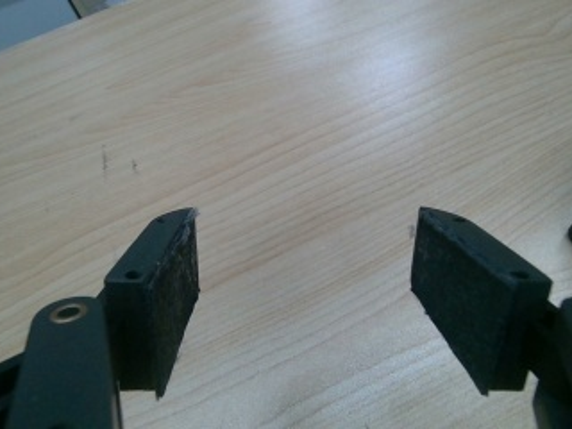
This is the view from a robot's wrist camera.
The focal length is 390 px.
- Which has the lower depth value, the spot at pixel <134, 20> or the spot at pixel <451, 177>?
- The spot at pixel <451, 177>.
- I need to know: is the spot at pixel <102, 308> nearer the camera than the spot at pixel <140, 122> is?
- Yep.
- camera to the spot at pixel <84, 195> distance pls
(Unit: millimetres)
- 251mm.
- From the camera, how far is the spot at pixel <81, 49> in millimetres?
- 391mm.
- From this vantage point, how far off is the spot at pixel <426, 24> in millimetres?
- 300mm.
